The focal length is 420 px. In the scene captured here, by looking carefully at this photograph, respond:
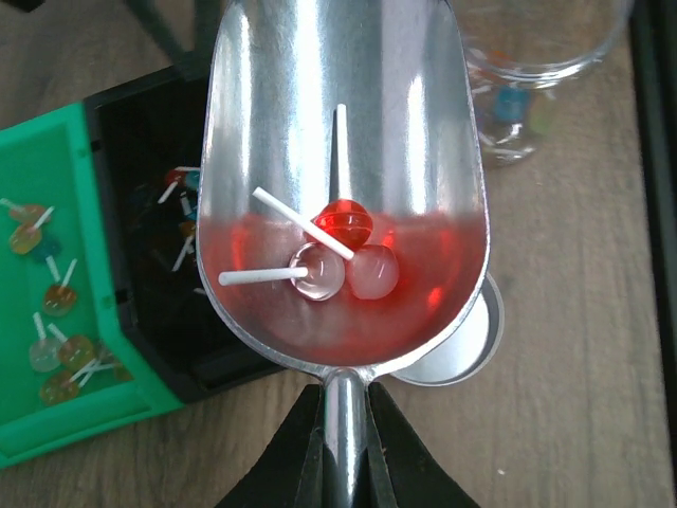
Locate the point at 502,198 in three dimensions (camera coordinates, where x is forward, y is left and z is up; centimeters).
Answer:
(27.4, -10.6, 3.9)

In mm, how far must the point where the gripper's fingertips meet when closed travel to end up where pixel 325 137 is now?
87

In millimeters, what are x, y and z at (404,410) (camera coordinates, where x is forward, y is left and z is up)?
(250, -37, -92)

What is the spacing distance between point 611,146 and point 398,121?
0.213 metres

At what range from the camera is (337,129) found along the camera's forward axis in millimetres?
139

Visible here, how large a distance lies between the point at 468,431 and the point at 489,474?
0.084 feet

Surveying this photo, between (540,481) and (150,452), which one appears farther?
(150,452)

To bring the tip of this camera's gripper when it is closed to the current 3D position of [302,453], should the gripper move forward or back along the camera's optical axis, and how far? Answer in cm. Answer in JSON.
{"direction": "back", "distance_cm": 3.2}

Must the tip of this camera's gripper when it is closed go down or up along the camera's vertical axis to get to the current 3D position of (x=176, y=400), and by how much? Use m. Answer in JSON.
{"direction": "down", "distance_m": 0.046}

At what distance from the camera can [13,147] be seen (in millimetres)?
241

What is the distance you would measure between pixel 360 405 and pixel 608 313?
0.784 ft

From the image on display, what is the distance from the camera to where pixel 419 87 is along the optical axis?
135 millimetres

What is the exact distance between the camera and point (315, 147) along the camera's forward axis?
13.8cm

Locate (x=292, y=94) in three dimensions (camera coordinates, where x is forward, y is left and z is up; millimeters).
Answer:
(137, 17, 54)

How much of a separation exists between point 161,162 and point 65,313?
12.6cm

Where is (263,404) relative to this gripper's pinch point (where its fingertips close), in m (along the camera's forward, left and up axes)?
(0.166, 0.050, -0.058)

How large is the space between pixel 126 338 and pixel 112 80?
245 millimetres

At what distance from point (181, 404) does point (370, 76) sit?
0.201m

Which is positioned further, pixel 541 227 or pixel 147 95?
pixel 541 227

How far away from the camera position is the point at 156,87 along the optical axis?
235mm

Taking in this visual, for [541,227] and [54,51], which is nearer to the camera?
[541,227]

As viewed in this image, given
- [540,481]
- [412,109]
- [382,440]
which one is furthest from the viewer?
[540,481]

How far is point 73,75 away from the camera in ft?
1.131

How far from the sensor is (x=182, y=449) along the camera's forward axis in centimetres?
26.1

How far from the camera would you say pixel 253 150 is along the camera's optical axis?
133mm

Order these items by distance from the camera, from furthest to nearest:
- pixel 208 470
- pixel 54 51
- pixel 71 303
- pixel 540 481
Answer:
pixel 54 51
pixel 71 303
pixel 208 470
pixel 540 481

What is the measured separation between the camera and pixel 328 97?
0.139 metres
